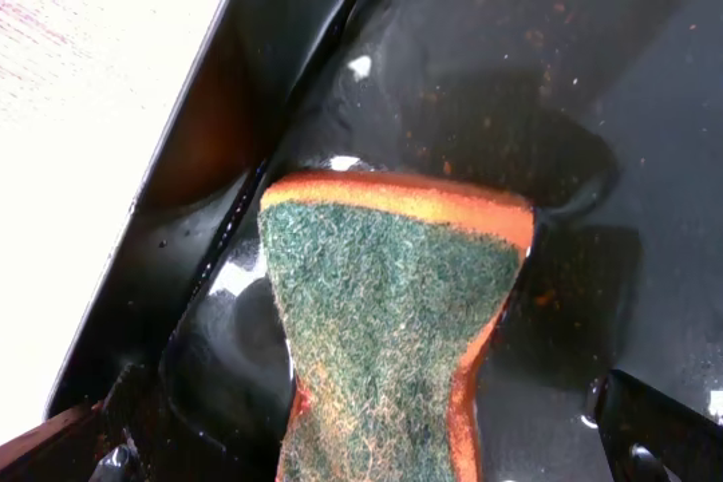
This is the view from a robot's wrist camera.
### Verify: TCP axis passes within 21 mm of the orange-backed grey scouring sponge.
No

### Question for the scene: gripper goes 20 mm ahead in its facing direction — is the orange-backed grey scouring sponge still beyond it?
No

